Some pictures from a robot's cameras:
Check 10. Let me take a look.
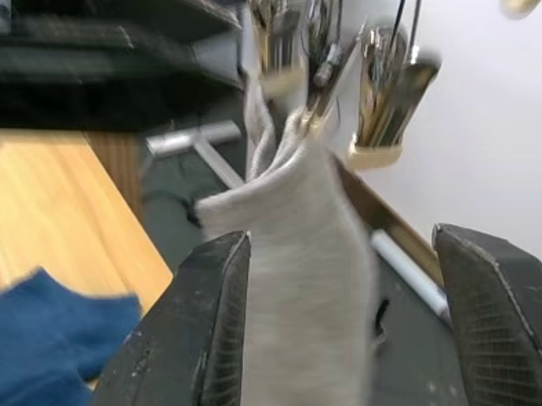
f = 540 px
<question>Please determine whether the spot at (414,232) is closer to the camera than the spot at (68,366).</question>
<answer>no</answer>
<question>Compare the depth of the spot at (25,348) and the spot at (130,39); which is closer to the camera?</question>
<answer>the spot at (130,39)</answer>
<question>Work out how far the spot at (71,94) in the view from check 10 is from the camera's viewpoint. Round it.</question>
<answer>12 centimeters</answer>
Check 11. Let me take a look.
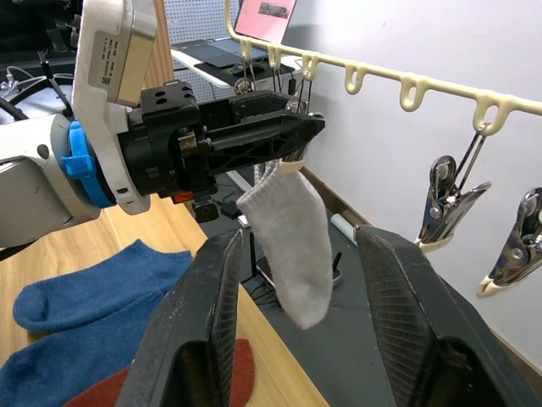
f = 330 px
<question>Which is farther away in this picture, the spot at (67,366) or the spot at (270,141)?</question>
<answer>the spot at (67,366)</answer>
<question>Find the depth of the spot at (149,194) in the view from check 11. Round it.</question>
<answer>19 centimeters</answer>
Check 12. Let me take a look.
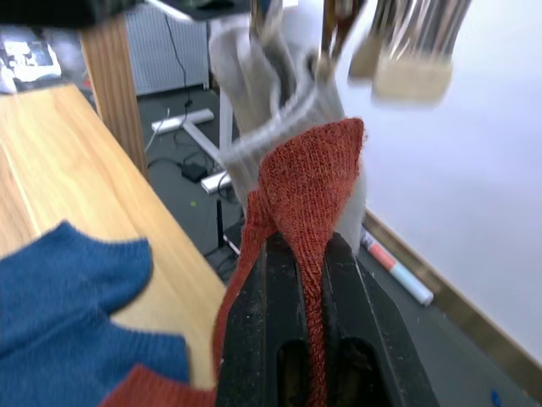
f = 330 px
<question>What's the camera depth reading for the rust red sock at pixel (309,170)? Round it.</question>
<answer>8 centimeters</answer>
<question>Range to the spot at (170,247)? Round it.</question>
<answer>28 centimeters</answer>
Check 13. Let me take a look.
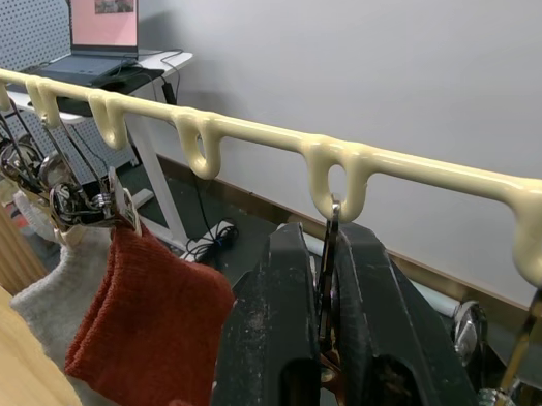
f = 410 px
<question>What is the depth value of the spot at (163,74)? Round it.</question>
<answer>102 centimeters</answer>
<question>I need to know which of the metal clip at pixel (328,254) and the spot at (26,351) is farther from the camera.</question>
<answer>the spot at (26,351)</answer>
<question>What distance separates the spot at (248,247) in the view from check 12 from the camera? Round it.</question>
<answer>10 centimeters</answer>
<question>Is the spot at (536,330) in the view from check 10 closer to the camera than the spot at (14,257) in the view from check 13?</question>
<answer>yes</answer>
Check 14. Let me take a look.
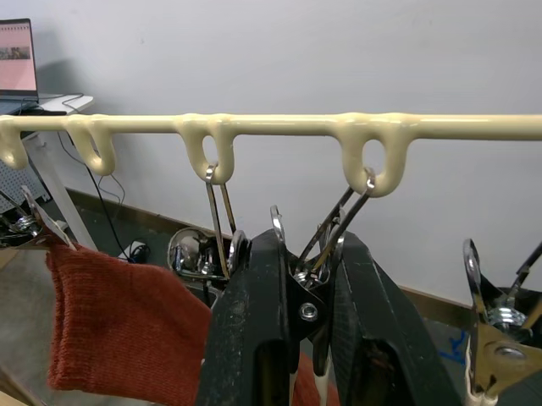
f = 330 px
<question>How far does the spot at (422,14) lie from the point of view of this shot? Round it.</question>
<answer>63 centimeters</answer>
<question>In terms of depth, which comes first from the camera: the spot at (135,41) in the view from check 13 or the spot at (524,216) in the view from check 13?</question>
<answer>the spot at (524,216) in the view from check 13</answer>
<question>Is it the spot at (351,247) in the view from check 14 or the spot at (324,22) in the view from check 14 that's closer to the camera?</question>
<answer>the spot at (351,247) in the view from check 14</answer>
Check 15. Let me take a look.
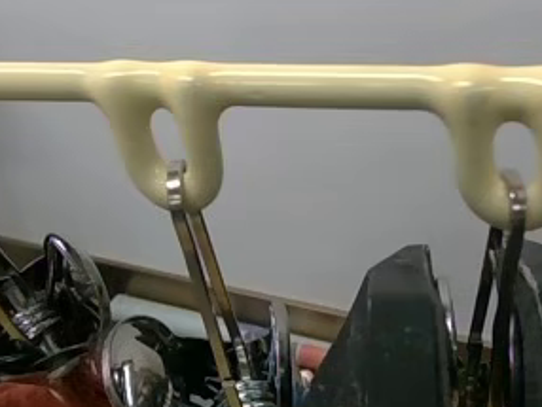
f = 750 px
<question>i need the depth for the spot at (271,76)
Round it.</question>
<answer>10 centimeters</answer>
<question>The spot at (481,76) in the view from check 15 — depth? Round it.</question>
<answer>9 centimeters</answer>
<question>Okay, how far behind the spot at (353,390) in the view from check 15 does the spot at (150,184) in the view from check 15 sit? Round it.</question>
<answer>4 centimeters</answer>
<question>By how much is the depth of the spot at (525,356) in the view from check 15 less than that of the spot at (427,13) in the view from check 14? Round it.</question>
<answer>54 centimeters</answer>
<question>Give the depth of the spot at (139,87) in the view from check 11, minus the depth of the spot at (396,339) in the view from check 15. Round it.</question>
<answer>9 centimeters</answer>
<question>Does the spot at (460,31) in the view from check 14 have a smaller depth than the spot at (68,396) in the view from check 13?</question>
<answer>no</answer>
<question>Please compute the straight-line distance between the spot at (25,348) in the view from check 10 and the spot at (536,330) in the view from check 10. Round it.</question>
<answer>33 centimeters</answer>
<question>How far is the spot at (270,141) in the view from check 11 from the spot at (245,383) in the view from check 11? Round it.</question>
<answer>22 centimeters</answer>
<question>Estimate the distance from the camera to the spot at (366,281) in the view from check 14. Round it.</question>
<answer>7 centimeters</answer>
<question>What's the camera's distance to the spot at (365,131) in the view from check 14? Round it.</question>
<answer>8 centimeters</answer>
